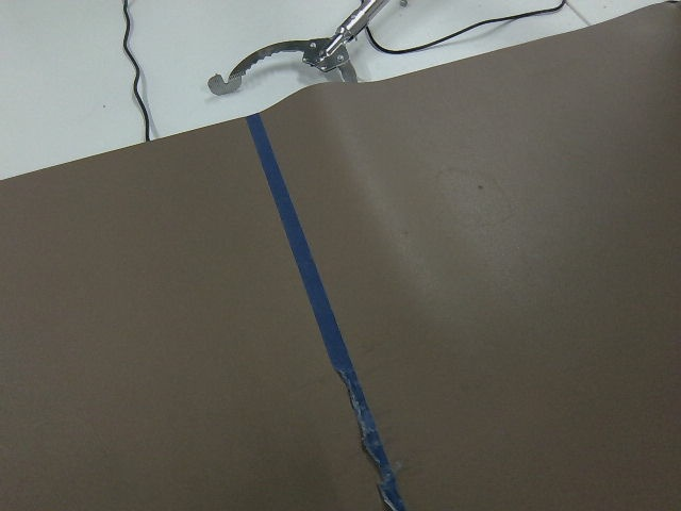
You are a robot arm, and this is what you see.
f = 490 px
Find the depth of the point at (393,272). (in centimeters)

about 28.5 centimeters

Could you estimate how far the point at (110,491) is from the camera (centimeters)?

about 23.1 centimeters

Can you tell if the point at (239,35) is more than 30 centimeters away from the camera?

yep

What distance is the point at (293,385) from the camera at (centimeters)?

about 25.4 centimeters

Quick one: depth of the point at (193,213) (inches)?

about 12.3 inches

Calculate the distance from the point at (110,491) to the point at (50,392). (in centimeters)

about 6.4 centimeters

